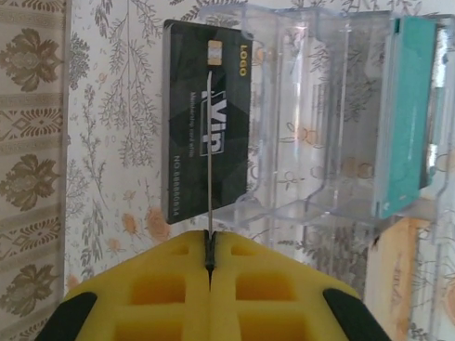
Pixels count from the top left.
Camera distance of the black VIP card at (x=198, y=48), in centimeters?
15.8 cm
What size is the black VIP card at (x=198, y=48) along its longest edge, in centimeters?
8.5 cm
